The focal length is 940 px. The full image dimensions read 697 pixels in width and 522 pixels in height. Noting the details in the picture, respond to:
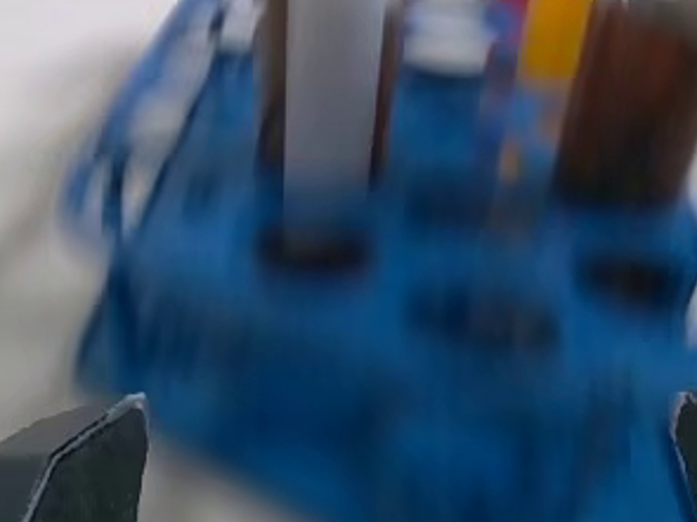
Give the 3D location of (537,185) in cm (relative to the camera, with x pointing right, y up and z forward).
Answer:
(4.3, 1.7, 21.8)

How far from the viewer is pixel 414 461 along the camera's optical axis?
17.1 centimetres

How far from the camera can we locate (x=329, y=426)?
0.17m

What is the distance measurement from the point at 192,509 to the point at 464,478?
5.2cm

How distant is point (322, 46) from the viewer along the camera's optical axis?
19.2 cm

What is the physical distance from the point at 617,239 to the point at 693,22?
0.05 meters

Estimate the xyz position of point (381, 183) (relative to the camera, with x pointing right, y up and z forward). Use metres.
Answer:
(0.007, 0.017, 0.212)

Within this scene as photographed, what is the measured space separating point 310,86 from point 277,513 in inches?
3.42

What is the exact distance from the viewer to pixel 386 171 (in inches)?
8.45

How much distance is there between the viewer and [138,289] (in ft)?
0.62

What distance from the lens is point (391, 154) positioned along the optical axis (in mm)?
222

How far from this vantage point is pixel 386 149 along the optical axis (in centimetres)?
21.1

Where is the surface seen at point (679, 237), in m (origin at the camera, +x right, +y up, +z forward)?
(0.072, 0.005, 0.205)

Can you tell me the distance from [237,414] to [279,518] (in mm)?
22

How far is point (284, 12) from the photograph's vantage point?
0.19 m

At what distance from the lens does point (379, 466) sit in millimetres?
172

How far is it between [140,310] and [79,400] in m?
0.03
